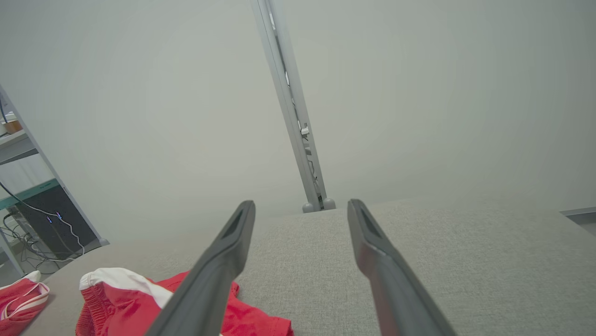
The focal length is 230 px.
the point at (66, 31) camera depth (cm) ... 65.9
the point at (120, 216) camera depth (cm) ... 91.0
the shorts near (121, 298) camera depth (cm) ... 25.2
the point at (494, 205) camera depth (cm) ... 34.5
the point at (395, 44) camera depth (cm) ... 56.9
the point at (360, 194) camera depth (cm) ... 73.7
